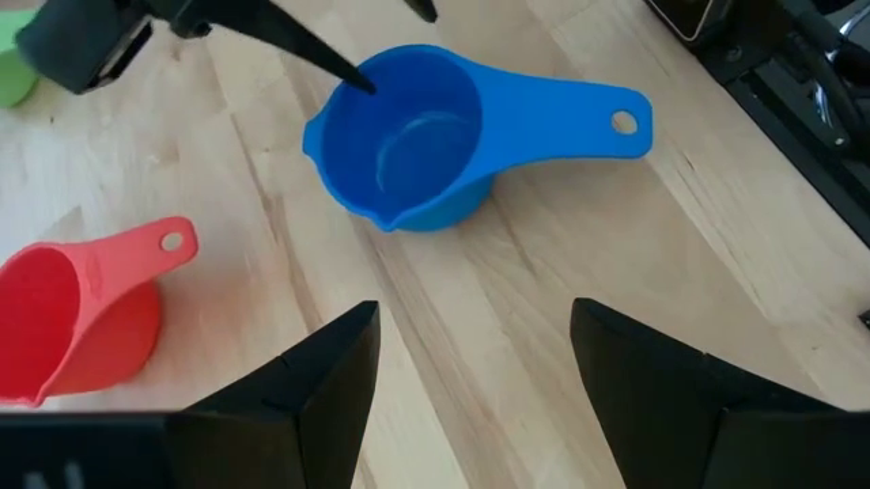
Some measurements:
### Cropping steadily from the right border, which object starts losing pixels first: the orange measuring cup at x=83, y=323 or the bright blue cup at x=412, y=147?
The bright blue cup.

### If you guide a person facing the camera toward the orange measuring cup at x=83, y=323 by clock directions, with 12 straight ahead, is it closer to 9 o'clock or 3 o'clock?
3 o'clock.

